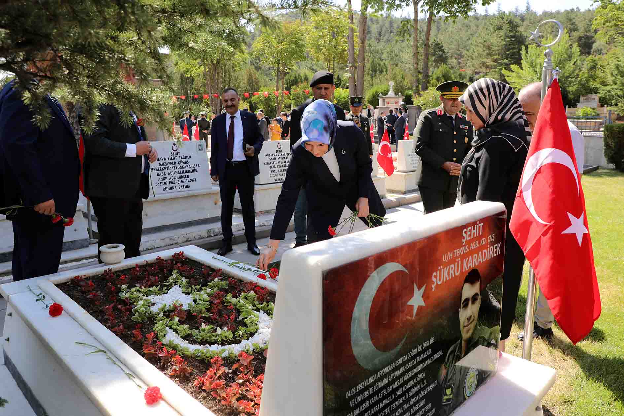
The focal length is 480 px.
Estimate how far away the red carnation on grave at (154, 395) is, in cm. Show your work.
Edge pixels: (152, 386), (152, 405)
Real size ≈ 8.0 cm
Size in pixels = 405 − 386 = 19 px
Depth = focal length × real size / size in pixels = 480 × 8.0 / 19 = 202.1 cm
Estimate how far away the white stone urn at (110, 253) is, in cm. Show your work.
Edge pixels: (99, 254), (125, 254)
Real size ≈ 20.0 cm
Size in pixels = 125 − 99 = 26 px
Depth = focal length × real size / size in pixels = 480 × 20.0 / 26 = 369.2 cm
